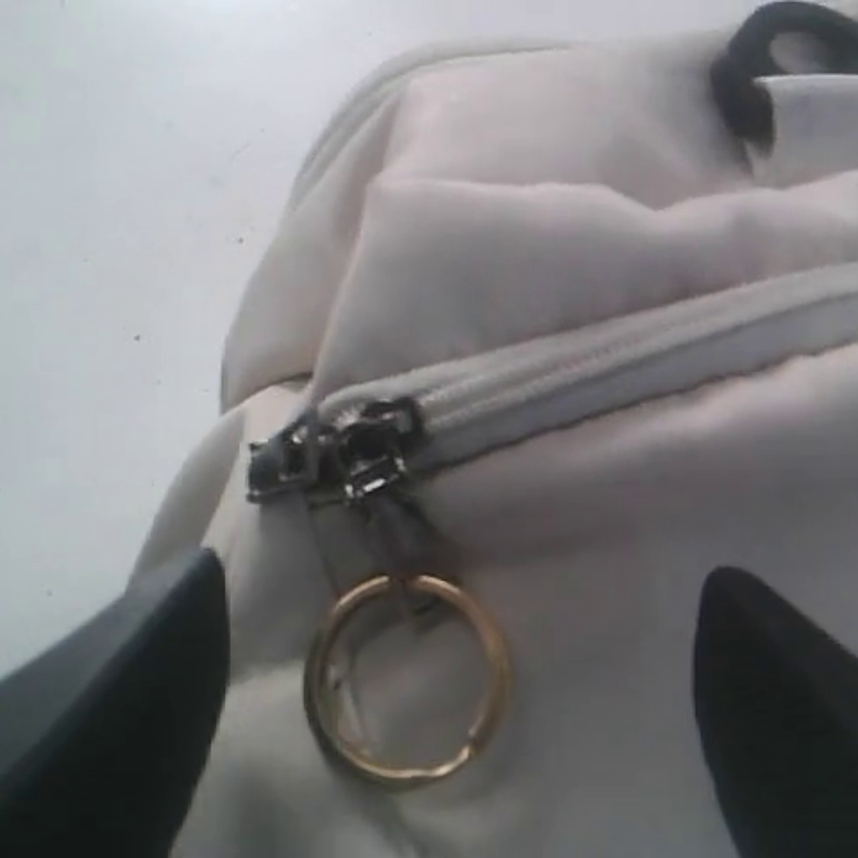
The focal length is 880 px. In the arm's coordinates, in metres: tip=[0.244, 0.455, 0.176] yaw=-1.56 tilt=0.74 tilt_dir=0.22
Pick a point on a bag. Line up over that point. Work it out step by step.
Bag: pixel (633, 347)
Going straight down, the gripper lands at: (550, 685)
Gap right in the image ~ 0.025 m
Gap up in the image ~ 0.041 m
Image right, in the arm's axes = (cos(yaw), sin(yaw)) = (cos(-1.56), sin(-1.56)) = (0.011, -1.000)
Image up, in the arm's axes = (-sin(yaw), cos(yaw)) = (1.000, 0.011)
Move = gap right * image right + gap up * image up = 0.025 * (0.011, -1.000) + 0.041 * (1.000, 0.011) = (0.041, -0.025) m
New position = tip + move = (0.244, 0.455) + (0.041, -0.025) = (0.285, 0.430) m
Length of the move = sqrt(0.041**2 + (-0.025)**2) = 0.048 m
Lined up before moving (within 0.02 m)? 0.048 >= 0.02, so no
